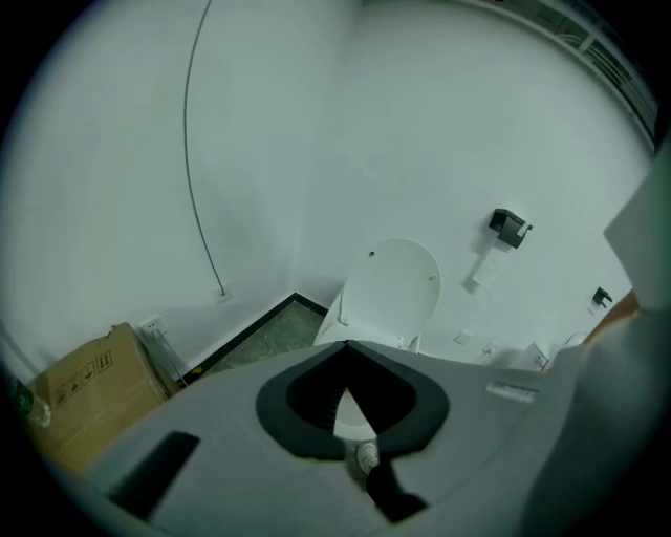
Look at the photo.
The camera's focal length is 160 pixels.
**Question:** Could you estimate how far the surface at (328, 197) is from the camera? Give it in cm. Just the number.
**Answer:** 86.9

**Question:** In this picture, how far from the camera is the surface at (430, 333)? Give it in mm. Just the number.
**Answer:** 893

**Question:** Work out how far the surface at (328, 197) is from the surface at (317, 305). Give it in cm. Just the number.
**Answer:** 78.2

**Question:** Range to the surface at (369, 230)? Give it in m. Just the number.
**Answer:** 0.843

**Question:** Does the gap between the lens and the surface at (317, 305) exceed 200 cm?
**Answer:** No

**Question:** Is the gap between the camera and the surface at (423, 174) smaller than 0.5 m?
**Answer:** No

